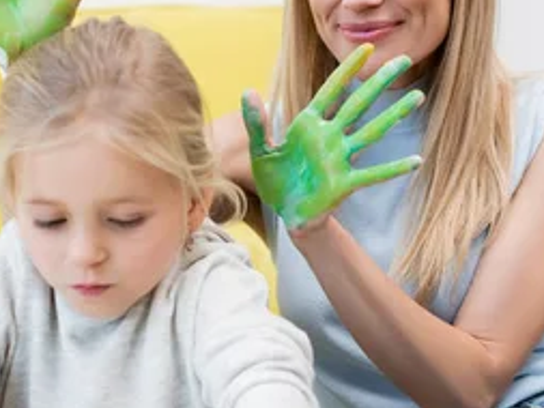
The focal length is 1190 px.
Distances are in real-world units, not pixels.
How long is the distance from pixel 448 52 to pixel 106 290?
0.51 m

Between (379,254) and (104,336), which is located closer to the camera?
(104,336)

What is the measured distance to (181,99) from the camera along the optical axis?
0.93 meters

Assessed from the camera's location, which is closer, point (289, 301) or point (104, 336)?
point (104, 336)

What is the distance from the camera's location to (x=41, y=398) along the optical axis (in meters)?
0.95

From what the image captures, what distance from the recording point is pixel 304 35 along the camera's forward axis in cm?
130

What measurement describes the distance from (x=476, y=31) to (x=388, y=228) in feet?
0.74

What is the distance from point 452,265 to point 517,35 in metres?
1.88

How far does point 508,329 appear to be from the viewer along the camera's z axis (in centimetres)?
114

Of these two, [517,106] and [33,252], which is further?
[517,106]

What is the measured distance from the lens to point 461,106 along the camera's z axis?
1232mm

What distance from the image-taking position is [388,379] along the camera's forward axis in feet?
3.86

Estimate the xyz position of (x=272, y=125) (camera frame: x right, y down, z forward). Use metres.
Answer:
(0.00, -0.09, 1.31)

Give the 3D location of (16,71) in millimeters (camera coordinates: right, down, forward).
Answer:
(-203, -105, 943)

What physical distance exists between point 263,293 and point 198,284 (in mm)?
54

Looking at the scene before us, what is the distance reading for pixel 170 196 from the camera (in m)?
0.90

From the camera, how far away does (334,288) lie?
106cm

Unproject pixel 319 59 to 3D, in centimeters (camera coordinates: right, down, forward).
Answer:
(5, -16, 132)

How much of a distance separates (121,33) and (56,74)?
0.23ft

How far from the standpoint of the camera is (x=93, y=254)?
855 millimetres

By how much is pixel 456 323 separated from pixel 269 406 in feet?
1.35
